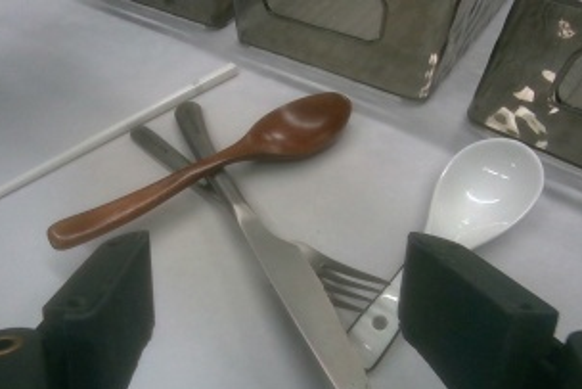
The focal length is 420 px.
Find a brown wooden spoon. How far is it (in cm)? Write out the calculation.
Position in the image: (299, 129)
Endpoints: (60, 249), (349, 104)
Size in pixels = √((349 − 60)² + (249 − 104)²) = 323 px
Real size ≈ 17.7 cm
Distance = focal length × real size / size in pixels = 420 × 17.7 / 323 = 23.0 cm
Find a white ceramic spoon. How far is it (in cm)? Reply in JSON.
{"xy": [489, 188], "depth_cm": 20.1}
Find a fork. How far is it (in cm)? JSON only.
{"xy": [353, 288], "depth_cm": 19.2}
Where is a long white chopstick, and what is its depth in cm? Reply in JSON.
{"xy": [226, 71], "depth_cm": 29.8}
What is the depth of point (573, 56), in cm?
18.3
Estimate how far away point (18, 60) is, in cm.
34.3
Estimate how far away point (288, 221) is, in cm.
22.0
